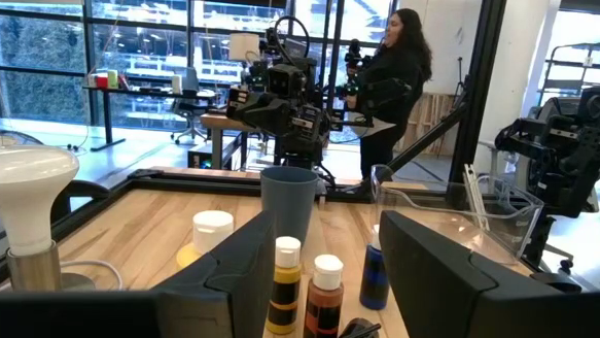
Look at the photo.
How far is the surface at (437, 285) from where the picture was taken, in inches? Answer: 2.8in
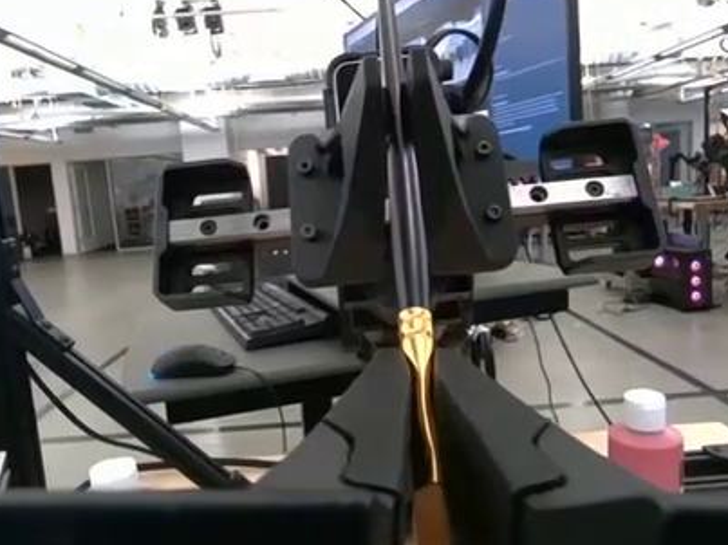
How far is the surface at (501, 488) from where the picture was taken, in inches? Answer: 2.6in
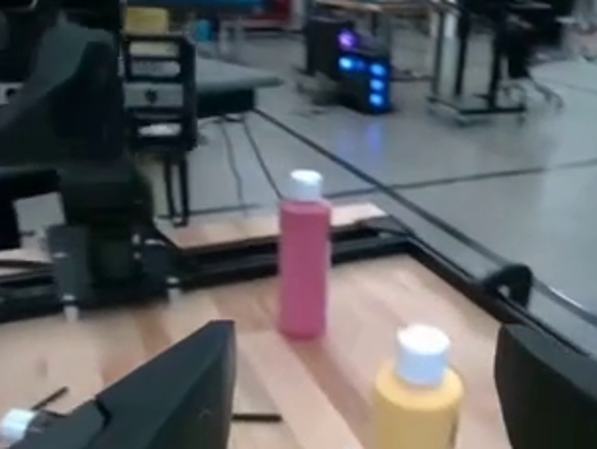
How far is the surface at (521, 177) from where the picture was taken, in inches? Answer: 148.8in
